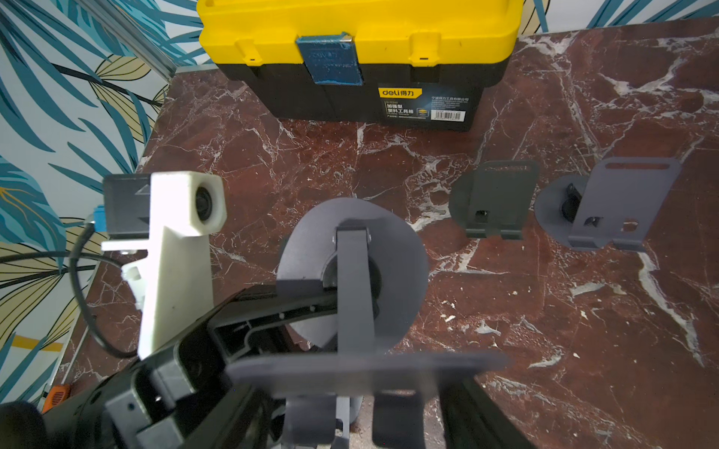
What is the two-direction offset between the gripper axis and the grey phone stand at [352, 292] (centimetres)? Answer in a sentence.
Slide 0 cm left and 1 cm up.

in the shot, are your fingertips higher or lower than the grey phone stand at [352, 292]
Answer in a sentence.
The fingertips are lower in the shot.

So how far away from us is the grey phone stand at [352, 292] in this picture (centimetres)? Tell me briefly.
Roughly 11 cm from the viewpoint.

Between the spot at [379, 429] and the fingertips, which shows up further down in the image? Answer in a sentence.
In the image, the spot at [379, 429] appears further down.

